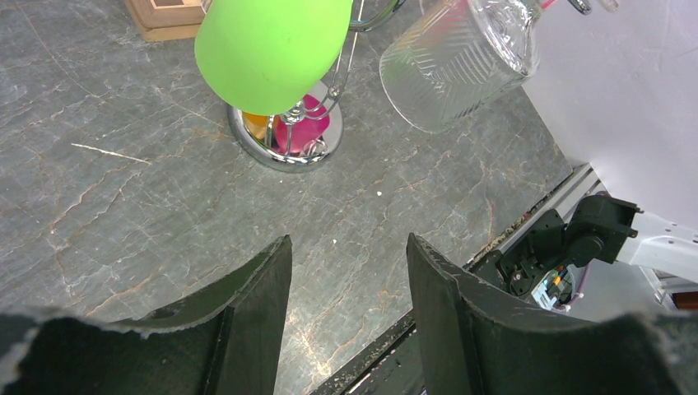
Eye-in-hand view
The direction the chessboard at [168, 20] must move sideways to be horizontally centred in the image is right.
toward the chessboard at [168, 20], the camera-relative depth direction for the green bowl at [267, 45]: farther
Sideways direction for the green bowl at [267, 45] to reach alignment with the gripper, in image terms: right.
